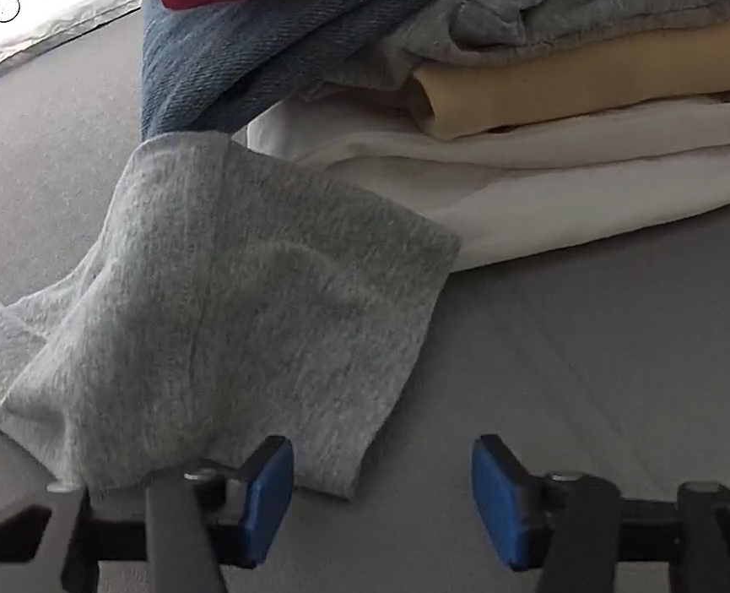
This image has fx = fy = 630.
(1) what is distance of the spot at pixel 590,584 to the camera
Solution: 6.3 cm
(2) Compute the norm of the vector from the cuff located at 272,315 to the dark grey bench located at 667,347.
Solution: 12.0 cm
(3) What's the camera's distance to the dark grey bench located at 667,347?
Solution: 17.7 cm
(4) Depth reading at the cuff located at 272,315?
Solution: 18.2 cm
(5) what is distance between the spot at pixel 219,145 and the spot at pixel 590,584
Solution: 15.1 cm
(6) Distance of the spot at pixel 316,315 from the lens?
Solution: 18.7 cm
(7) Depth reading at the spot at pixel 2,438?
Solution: 20.5 cm
